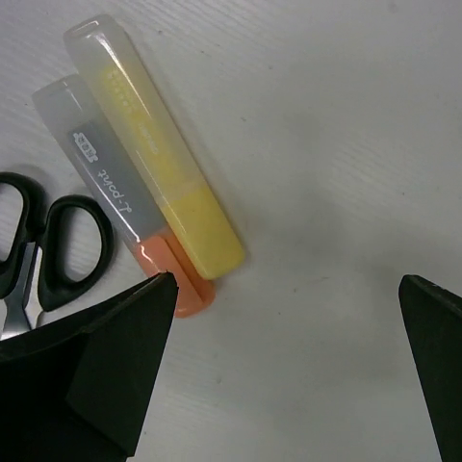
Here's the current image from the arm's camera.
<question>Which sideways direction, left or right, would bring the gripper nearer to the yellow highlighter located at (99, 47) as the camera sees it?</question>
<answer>left</answer>
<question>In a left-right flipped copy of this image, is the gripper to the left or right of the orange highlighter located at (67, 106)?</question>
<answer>left</answer>
